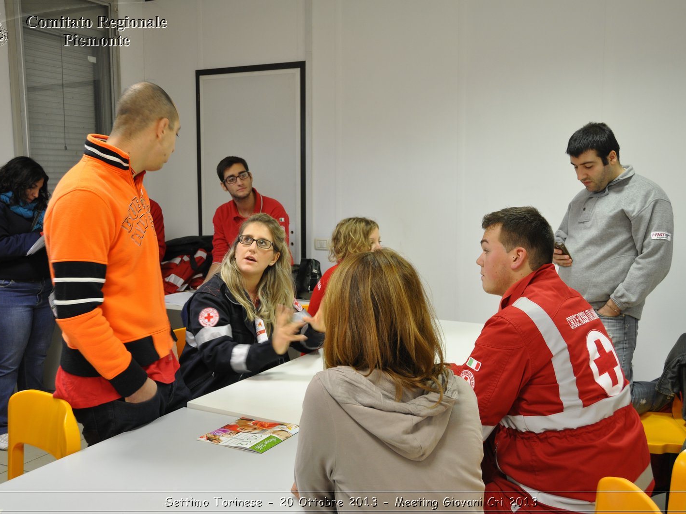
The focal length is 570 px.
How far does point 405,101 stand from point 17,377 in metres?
3.24

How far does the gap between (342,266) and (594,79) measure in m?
3.06

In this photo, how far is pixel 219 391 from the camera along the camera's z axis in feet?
6.71

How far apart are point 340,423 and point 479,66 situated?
11.2 ft

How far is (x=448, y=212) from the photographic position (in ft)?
13.6

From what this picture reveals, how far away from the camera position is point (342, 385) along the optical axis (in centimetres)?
109

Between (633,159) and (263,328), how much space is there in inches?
102

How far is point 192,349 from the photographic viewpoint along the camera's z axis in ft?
7.59

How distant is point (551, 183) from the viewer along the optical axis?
3.76 metres

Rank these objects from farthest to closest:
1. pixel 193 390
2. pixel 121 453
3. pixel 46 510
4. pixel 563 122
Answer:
pixel 563 122 → pixel 193 390 → pixel 121 453 → pixel 46 510

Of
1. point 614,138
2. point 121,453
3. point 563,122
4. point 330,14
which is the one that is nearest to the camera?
point 121,453

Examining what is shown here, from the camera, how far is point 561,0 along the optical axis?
11.9ft

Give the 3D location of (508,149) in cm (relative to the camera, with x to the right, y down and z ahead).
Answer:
(113, -74, 388)

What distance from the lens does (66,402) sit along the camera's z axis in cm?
163

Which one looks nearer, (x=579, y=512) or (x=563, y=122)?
(x=579, y=512)

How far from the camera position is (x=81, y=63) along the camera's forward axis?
459 centimetres

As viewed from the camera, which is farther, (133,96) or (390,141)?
(390,141)

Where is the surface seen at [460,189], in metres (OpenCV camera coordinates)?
(0.84, -0.48, 4.08)

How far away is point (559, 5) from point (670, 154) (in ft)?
3.84

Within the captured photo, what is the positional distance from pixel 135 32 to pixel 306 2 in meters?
1.63

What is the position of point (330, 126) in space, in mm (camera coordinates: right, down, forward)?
(-99, -1033, 4545)

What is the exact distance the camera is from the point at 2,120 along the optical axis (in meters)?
3.85

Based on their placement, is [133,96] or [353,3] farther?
[353,3]
